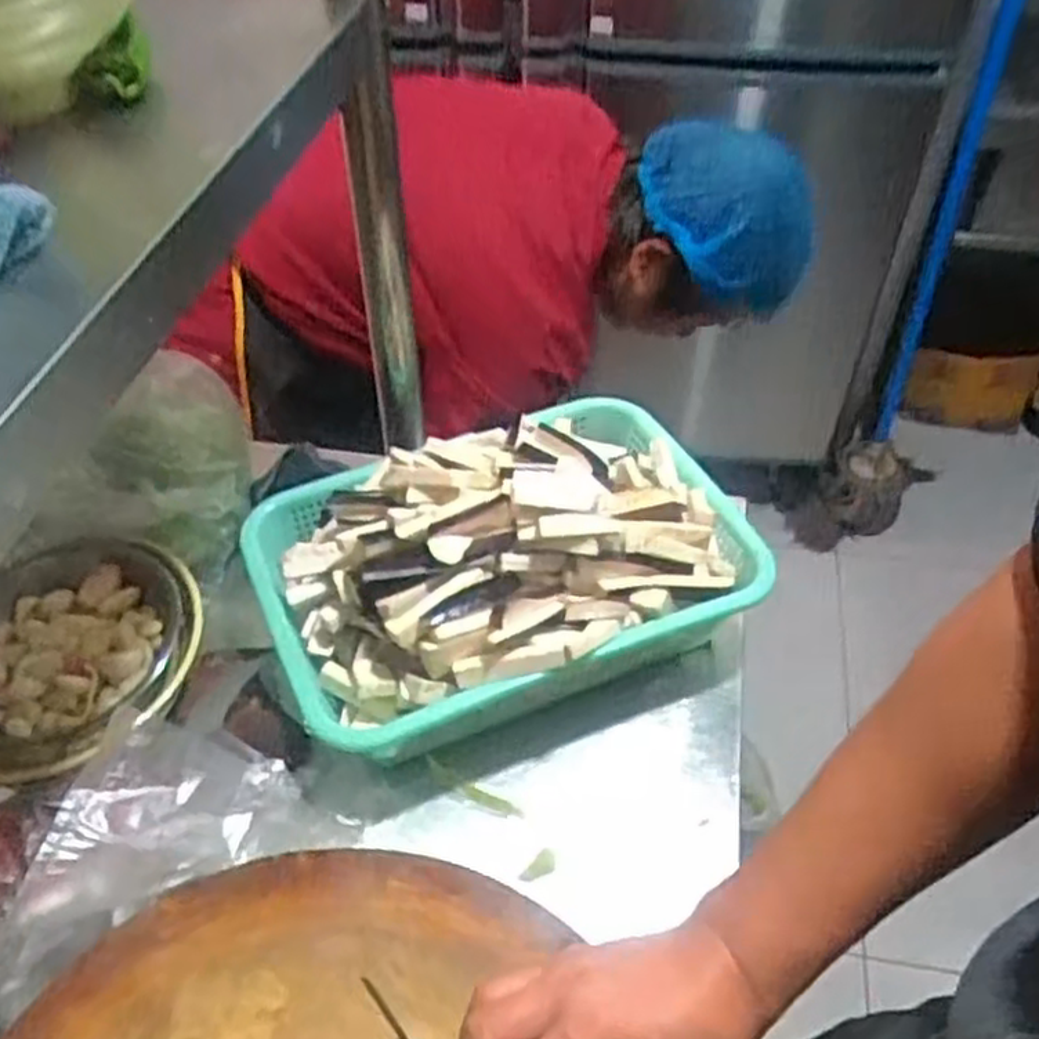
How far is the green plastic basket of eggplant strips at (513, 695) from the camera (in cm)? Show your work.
Edges: (277, 659), (732, 497)
Real span ≈ 34.6 cm
Span in pixels = √((732 - 277)² + (659 - 497)²) = 483 px
Focal length ≈ 920 px
Distance = focal length × real span / span in pixels = 920 × 34.6 / 483 = 65.9 cm
